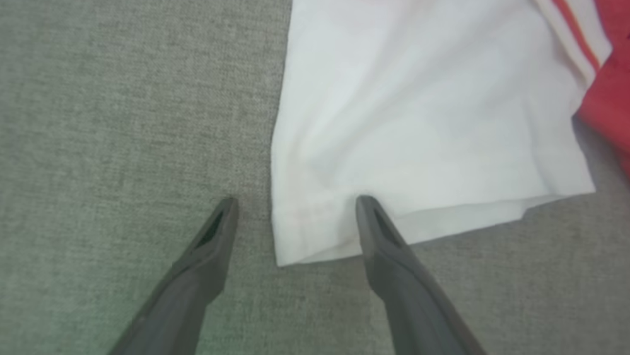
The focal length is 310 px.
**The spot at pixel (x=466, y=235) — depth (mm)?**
118 millimetres.

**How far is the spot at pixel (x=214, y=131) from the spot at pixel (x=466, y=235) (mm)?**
102 millimetres.

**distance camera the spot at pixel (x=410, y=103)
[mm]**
117 millimetres.

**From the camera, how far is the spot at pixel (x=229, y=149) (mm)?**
105 millimetres.

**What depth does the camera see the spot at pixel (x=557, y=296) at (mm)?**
121 millimetres.

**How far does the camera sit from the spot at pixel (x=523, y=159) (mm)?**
124 millimetres.

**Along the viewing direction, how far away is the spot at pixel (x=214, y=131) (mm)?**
105 millimetres.

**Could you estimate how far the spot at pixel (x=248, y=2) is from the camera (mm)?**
123 millimetres.

